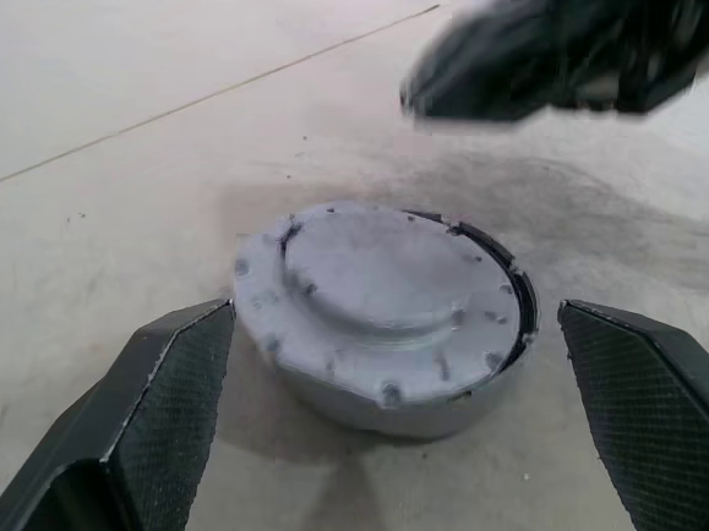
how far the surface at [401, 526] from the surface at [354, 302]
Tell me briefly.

Approximately 65 mm.

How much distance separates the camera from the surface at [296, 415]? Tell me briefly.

Maybe 155 mm.

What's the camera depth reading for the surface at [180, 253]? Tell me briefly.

About 217 mm.

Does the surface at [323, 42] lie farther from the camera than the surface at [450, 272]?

yes

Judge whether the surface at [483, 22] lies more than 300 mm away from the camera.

no

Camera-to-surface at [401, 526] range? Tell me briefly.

Depth: 133 mm.

